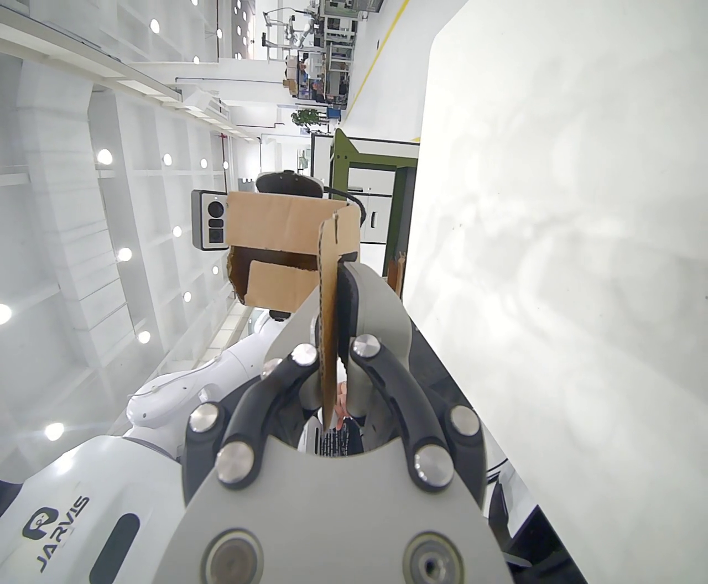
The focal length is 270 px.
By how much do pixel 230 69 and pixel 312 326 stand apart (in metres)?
6.266

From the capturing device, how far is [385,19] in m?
2.660

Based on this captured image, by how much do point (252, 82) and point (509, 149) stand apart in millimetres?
5976

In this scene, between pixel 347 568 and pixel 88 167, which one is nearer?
pixel 347 568

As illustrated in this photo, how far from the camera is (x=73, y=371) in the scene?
142.72 inches

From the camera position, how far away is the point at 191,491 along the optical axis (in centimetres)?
5.6

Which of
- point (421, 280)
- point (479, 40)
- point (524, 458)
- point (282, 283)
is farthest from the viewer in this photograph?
point (421, 280)

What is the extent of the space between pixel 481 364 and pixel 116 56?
586.0 cm

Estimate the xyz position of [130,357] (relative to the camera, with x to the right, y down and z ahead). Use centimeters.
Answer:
(-375.6, 133.7, 443.5)

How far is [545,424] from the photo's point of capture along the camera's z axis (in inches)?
10.24

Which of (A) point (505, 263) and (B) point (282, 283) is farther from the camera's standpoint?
(A) point (505, 263)

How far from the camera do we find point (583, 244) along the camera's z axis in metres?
0.220

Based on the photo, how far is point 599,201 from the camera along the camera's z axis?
0.204m

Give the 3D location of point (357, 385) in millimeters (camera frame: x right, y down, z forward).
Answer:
(4, 34, 86)

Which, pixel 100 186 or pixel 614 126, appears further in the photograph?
pixel 100 186

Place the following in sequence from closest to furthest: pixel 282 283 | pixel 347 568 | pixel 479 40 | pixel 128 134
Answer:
pixel 347 568, pixel 282 283, pixel 479 40, pixel 128 134

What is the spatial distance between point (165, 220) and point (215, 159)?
2395 mm

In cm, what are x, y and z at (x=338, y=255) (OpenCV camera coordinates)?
(-0.3, -1.2, 12.1)

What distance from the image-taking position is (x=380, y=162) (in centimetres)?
86.5

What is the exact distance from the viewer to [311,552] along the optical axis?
43mm

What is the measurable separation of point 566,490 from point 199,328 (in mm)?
6828

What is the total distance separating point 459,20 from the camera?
39.2 cm

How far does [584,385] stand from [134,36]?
6.307 m
